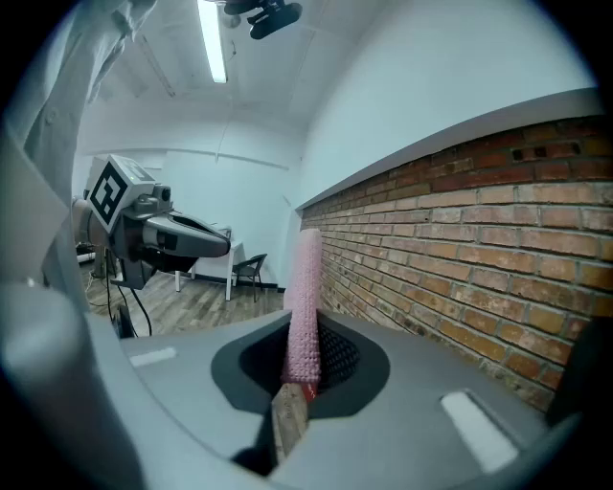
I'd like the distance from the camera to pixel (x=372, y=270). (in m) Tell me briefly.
From the lens, pixel (x=372, y=270) is about 0.701 m away.
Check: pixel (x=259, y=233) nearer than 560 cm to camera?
yes
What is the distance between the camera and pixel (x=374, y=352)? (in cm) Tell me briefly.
Seen from the camera, pixel (x=374, y=352) lies at a depth of 5.0 cm.
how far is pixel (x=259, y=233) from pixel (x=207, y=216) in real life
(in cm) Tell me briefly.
The estimated distance from pixel (x=259, y=233) to pixel (x=207, y=216) is 91.5 cm.
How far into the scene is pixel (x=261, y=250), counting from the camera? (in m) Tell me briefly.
Looking through the camera, pixel (x=261, y=250) is about 2.364 m away.
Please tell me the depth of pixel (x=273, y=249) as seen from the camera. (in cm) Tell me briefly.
Pixel (x=273, y=249) sits 240.7 cm from the camera.
